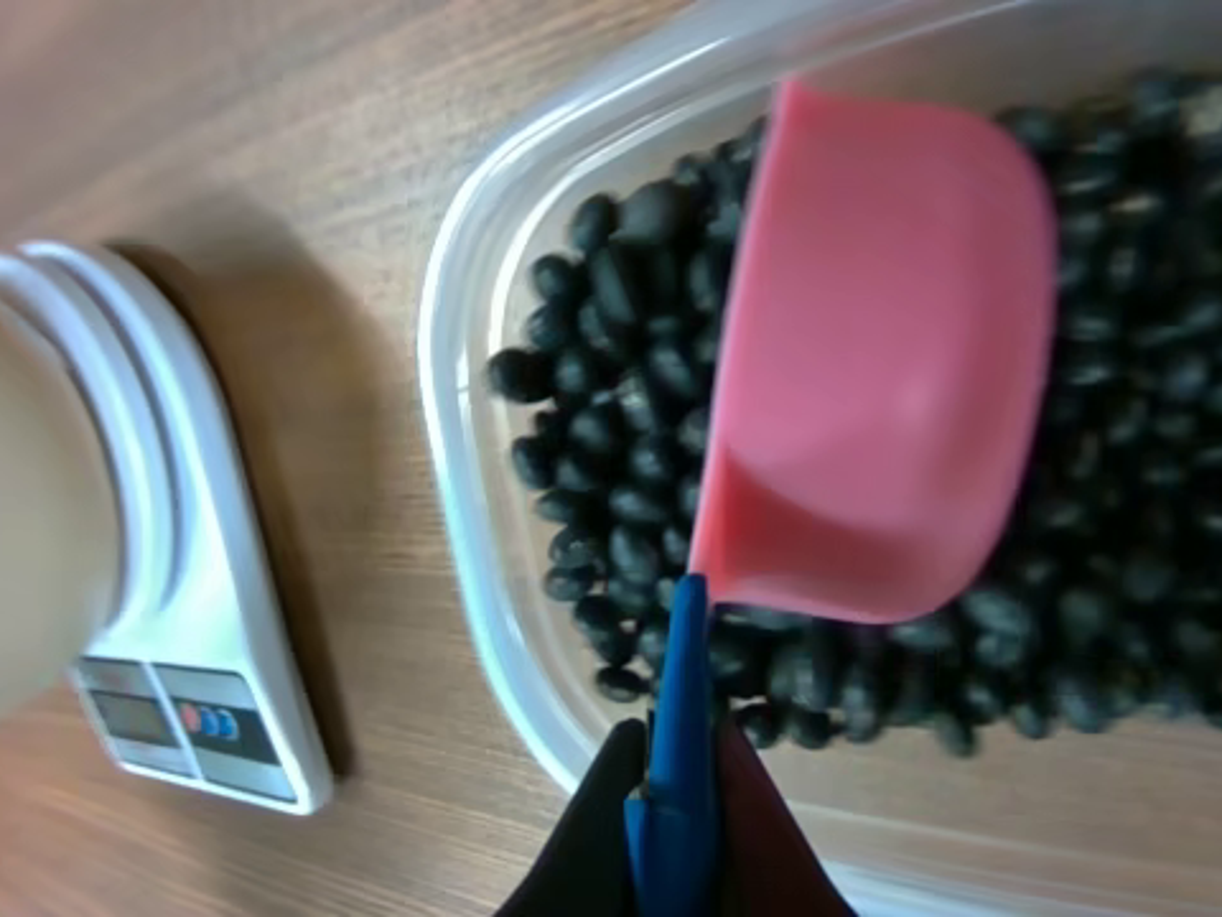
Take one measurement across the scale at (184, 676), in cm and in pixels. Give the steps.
True size: about 21.5 cm
Opposite edges: (60, 245), (220, 793)
Size in pixels = sqrt((220 - 60)^2 + (793 - 245)^2) = 571 px
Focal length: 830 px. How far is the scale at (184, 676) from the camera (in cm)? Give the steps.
Distance from the camera = focal length * true size / size in pixels = 830 * 21.5 / 571 = 31.3 cm
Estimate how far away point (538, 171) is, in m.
0.118
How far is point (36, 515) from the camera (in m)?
0.237
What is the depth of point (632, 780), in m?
0.075
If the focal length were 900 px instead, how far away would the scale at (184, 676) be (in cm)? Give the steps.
Distance from the camera = focal length * true size / size in pixels = 900 * 21.5 / 571 = 33.9 cm
